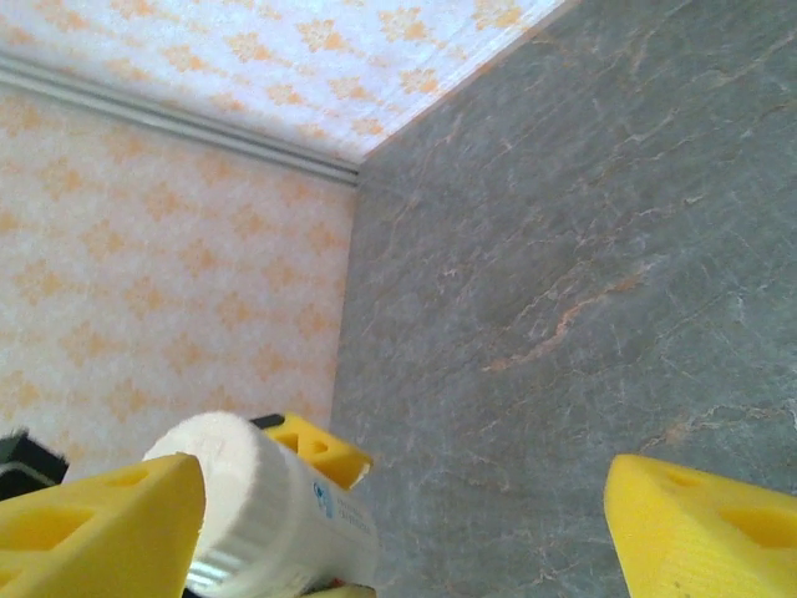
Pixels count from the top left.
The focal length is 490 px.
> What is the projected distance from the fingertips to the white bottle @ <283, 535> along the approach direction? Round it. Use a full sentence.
The gripper's remaining advance to be level with the white bottle @ <283, 535> is 2 centimeters.
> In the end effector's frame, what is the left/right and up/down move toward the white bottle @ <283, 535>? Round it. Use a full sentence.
The alignment correction needed for the white bottle @ <283, 535> in the gripper's frame is 3 centimeters left and 4 centimeters down.
